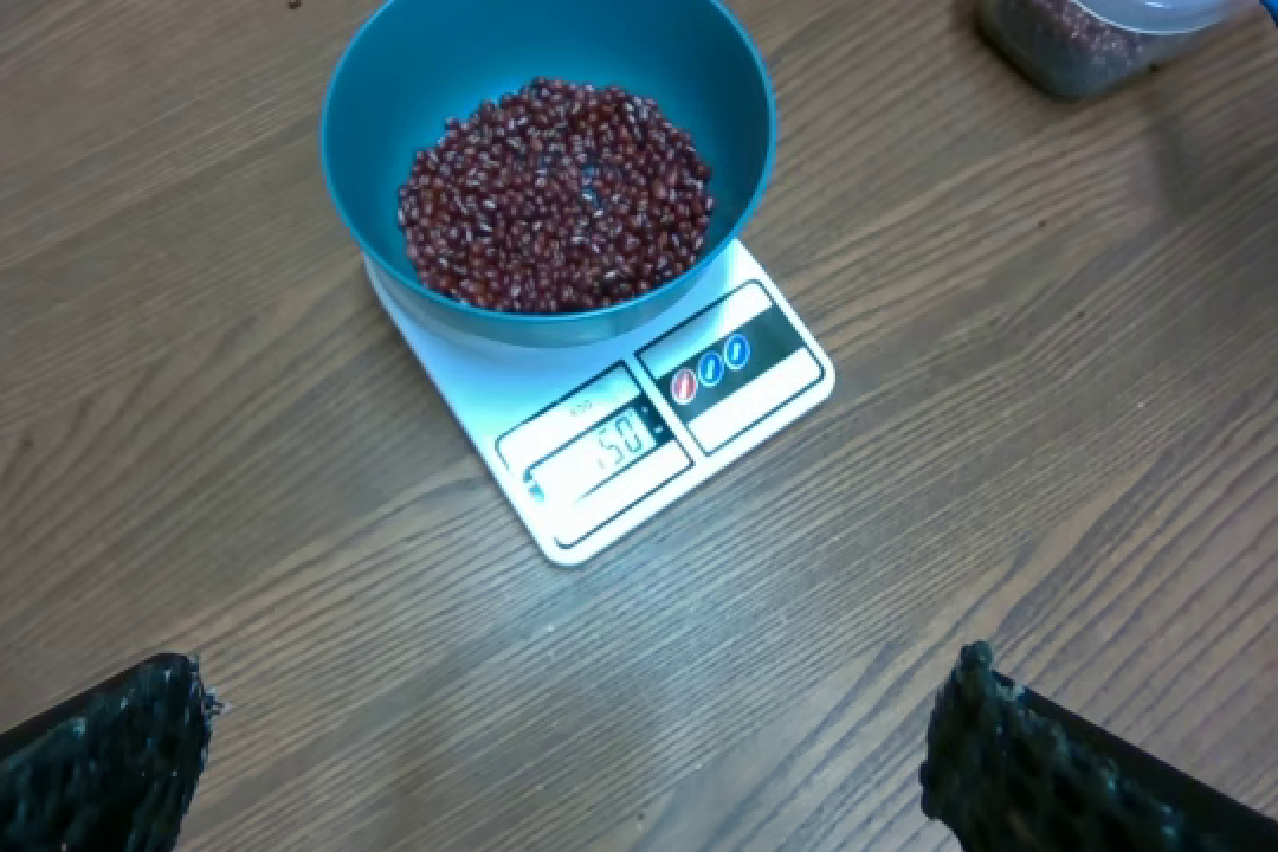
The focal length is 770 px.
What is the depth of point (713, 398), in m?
0.337
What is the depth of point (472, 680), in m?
0.318
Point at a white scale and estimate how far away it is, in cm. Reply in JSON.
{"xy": [607, 422], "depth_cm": 33.2}
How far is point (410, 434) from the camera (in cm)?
35.2
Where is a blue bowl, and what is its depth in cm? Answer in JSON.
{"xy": [439, 55], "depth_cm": 33.0}
